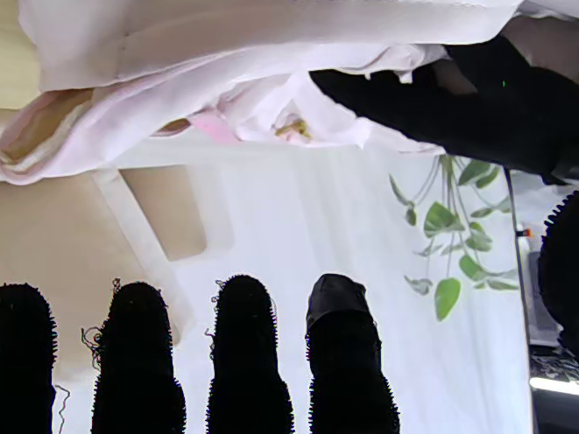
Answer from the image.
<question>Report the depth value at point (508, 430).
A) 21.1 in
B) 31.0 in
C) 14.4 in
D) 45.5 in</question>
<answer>D</answer>
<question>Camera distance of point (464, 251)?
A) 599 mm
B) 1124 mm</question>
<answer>B</answer>
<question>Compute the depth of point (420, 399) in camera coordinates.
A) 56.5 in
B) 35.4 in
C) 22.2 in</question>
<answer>B</answer>
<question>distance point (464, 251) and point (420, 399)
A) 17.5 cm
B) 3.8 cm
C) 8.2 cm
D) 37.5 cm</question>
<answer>D</answer>
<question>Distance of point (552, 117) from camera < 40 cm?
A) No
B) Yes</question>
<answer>B</answer>
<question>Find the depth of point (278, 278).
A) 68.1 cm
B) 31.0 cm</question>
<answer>A</answer>
